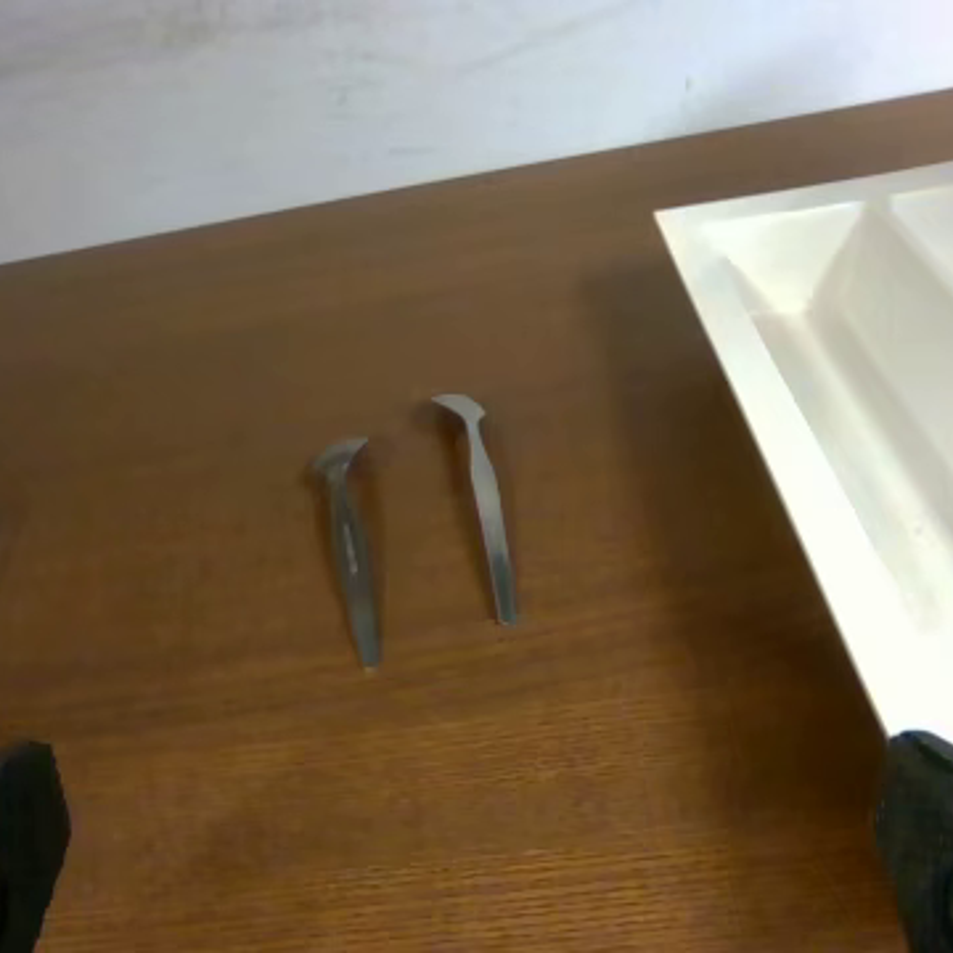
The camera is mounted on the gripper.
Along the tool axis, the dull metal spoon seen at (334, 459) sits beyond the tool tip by 27.0 centimetres.
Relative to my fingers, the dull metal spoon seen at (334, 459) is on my left.
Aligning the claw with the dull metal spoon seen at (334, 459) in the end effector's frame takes 6.2 centimetres to the left and 8.5 centimetres down.
